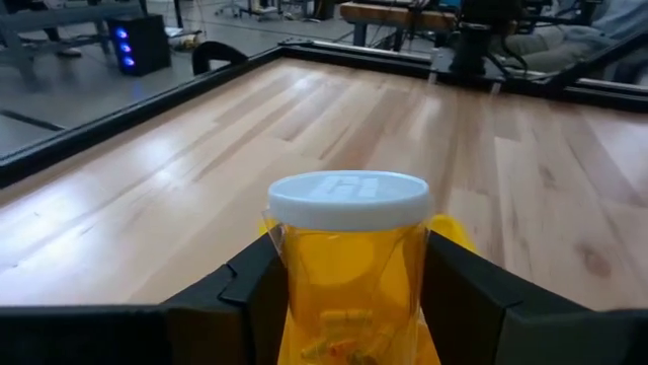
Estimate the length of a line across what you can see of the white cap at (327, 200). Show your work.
True span ≈ 4.4 cm
Endpoints: (269, 200), (430, 200)
Apparent span = 430 − 269 = 161 px
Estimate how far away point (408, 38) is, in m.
1.550
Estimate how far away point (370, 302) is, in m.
0.084
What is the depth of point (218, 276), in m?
0.069
